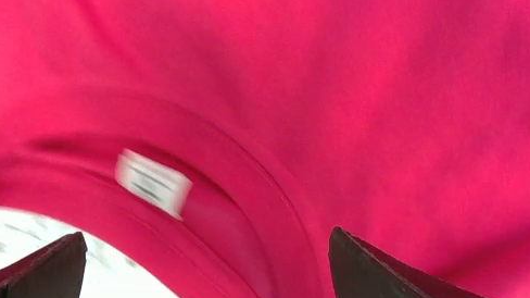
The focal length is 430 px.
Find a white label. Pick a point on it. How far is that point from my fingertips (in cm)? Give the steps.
Where the fingertips would meet: at (205, 243), depth ≈ 14.9 cm
White label: at (152, 182), depth ≈ 18.6 cm
Ahead = object depth - fingertip depth = 18.6 - 14.9 = 3.7 cm
Right of the fingertips ≈ -2.3 cm
Down from the fingertips ≈ -2.2 cm
Total distance = sqrt(ahead^2 + right^2 + down^2) = sqrt(3.7^2 + (-2.3)^2 + (-2.2)^2) = 4.9 cm
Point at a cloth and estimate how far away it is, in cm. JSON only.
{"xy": [350, 78], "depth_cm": 15.6}
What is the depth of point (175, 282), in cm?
20.0
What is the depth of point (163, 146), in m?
0.19
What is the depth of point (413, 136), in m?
0.15
